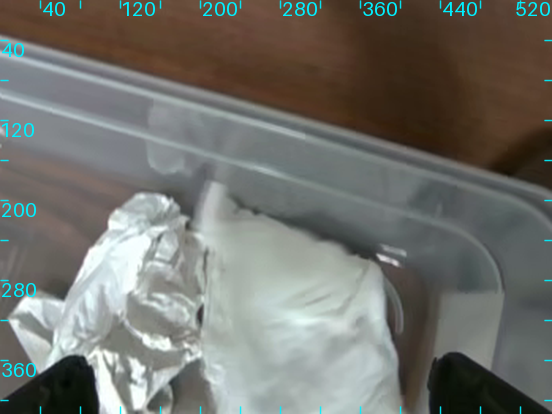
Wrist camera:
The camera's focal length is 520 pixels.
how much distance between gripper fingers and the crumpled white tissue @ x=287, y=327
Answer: Something like 8.7 cm.
